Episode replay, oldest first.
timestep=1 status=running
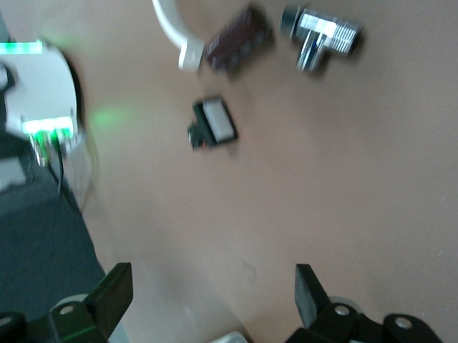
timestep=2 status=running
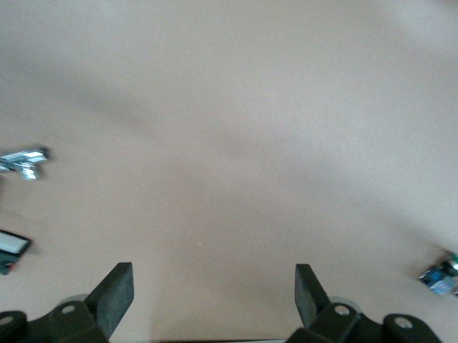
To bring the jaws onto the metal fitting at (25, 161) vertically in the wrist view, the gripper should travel 6 centimeters up.
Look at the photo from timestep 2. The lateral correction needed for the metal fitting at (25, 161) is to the left.
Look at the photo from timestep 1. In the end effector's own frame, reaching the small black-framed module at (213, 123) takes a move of 1 centimeter to the left, 10 centimeters up and 13 centimeters forward.
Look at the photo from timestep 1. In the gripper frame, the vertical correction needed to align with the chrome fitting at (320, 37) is 16 centimeters up.
